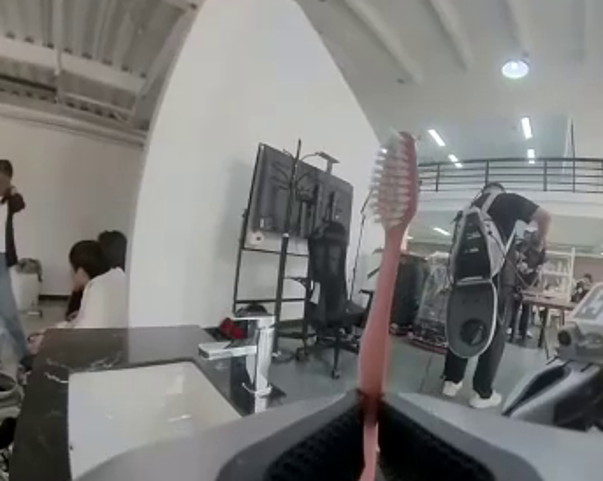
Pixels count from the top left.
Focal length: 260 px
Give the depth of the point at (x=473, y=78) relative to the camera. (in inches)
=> Looks like 202.8 in.
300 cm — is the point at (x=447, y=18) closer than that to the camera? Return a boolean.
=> false
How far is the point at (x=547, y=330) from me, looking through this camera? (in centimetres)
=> The point at (x=547, y=330) sits about 243.9 cm away.
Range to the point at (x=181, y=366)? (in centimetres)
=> 63.1 cm from the camera.
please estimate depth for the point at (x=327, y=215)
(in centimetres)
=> Roughly 258.0 cm from the viewpoint.
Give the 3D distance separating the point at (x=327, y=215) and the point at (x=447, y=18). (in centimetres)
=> About 538.8 cm apart.
